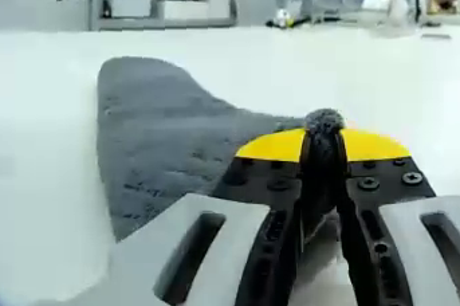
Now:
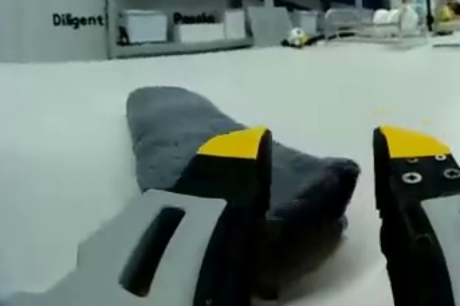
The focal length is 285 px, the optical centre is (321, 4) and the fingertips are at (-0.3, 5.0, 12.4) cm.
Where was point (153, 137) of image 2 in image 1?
[120, 108]
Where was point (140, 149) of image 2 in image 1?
[105, 120]
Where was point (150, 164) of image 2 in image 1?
[115, 137]
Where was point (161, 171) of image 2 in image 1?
[127, 144]
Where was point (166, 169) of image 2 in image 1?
[133, 143]
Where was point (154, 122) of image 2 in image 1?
[123, 92]
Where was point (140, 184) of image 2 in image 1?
[102, 158]
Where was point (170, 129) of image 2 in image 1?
[143, 101]
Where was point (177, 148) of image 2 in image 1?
[149, 121]
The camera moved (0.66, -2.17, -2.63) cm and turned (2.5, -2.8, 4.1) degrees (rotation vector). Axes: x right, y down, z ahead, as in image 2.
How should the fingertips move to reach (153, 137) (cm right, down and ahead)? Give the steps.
Match in image 1: (120, 108)
Lens distortion: too large to triangulate
Depth by eye ~ 21.5 cm
Right of the camera ~ -16.0 cm
Down from the camera ~ 12.7 cm
Offset = (right, down, depth) - fingertips = (-16.0, 12.7, 21.5) - (-0.3, 5.0, 12.4) = (-15.7, 7.7, 9.1) cm
Between the fingers? no
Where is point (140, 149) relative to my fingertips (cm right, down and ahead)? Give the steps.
Match in image 1: (105, 120)
Lens distortion: too large to triangulate
Depth by eye ~ 19.8 cm
Right of the camera ~ -16.7 cm
Down from the camera ~ 13.4 cm
Offset = (right, down, depth) - fingertips = (-16.7, 13.4, 19.8) - (-0.3, 5.0, 12.4) = (-16.4, 8.4, 7.4) cm
Between the fingers? no
